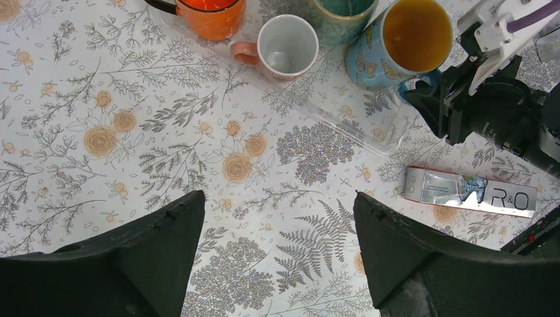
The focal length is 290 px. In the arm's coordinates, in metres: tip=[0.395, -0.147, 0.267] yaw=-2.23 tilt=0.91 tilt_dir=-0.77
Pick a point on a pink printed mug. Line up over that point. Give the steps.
Pink printed mug: at (284, 49)
Going straight down, the gripper lands at: (254, 180)
Error right in the picture ~ 0.040 m
Error up in the picture ~ 0.180 m
Picture right, in the arm's axes = (cos(yaw), sin(yaw)) = (cos(-2.23), sin(-2.23)) = (-0.612, -0.790)
Picture up, in the arm's axes = (-sin(yaw), cos(yaw)) = (0.790, -0.612)
Move = error right * picture right + error up * picture up = 0.040 * (-0.612, -0.790) + 0.180 * (0.790, -0.612) = (0.118, -0.142) m
New position = tip + move = (0.395, -0.147) + (0.118, -0.142) = (0.513, -0.289) m
Distance to move = sqrt(0.118**2 + (-0.142)**2) = 0.185 m
Lined up already (within 0.02 m)? 0.185 >= 0.02, so no
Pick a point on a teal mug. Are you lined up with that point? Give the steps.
Teal mug: at (337, 18)
Going straight down, the gripper lands at: (254, 180)
Error right in the picture ~ 0.088 m
Error up in the picture ~ 0.186 m
Picture right, in the arm's axes = (cos(yaw), sin(yaw)) = (cos(-2.23), sin(-2.23)) = (-0.612, -0.790)
Picture up, in the arm's axes = (-sin(yaw), cos(yaw)) = (0.790, -0.612)
Move = error right * picture right + error up * picture up = 0.088 * (-0.612, -0.790) + 0.186 * (0.790, -0.612) = (0.093, -0.183) m
New position = tip + move = (0.395, -0.147) + (0.093, -0.183) = (0.488, -0.330) m
Distance to move = sqrt(0.093**2 + (-0.183)**2) = 0.205 m
Lined up (within 0.02 m)? 0.205 >= 0.02, so no
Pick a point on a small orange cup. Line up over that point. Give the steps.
Small orange cup: at (214, 23)
Going straight down, the gripper lands at: (254, 180)
Error right in the picture ~ -0.050 m
Error up in the picture ~ 0.187 m
Picture right, in the arm's axes = (cos(yaw), sin(yaw)) = (cos(-2.23), sin(-2.23)) = (-0.612, -0.790)
Picture up, in the arm's axes = (-sin(yaw), cos(yaw)) = (0.790, -0.612)
Move = error right * picture right + error up * picture up = -0.050 * (-0.612, -0.790) + 0.187 * (0.790, -0.612) = (0.178, -0.075) m
New position = tip + move = (0.395, -0.147) + (0.178, -0.075) = (0.573, -0.222) m
Distance to move = sqrt(0.178**2 + (-0.075)**2) = 0.193 m
Lined up already (within 0.02 m)? 0.193 >= 0.02, so no
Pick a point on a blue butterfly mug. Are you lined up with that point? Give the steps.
Blue butterfly mug: at (401, 47)
Going straight down, the gripper lands at: (254, 180)
Error right in the picture ~ 0.189 m
Error up in the picture ~ 0.174 m
Picture right, in the arm's axes = (cos(yaw), sin(yaw)) = (cos(-2.23), sin(-2.23)) = (-0.612, -0.790)
Picture up, in the arm's axes = (-sin(yaw), cos(yaw)) = (0.790, -0.612)
Move = error right * picture right + error up * picture up = 0.189 * (-0.612, -0.790) + 0.174 * (0.790, -0.612) = (0.022, -0.256) m
New position = tip + move = (0.395, -0.147) + (0.022, -0.256) = (0.417, -0.403) m
Distance to move = sqrt(0.022**2 + (-0.256)**2) = 0.257 m
Lined up (within 0.02 m)? 0.257 >= 0.02, so no
